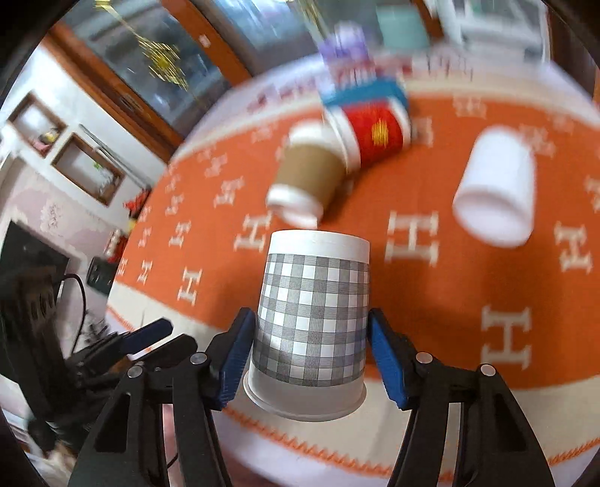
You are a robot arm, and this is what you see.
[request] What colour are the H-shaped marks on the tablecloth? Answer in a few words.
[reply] White or cream
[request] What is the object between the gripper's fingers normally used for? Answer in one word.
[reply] Drinking
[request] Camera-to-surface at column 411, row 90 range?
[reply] 25.2 centimeters
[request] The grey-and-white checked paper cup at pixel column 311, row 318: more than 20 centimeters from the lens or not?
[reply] No
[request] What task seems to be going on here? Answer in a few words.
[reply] Picking up or moving paper cups
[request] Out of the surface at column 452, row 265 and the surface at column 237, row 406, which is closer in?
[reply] The surface at column 452, row 265
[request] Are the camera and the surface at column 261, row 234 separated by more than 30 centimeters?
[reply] No
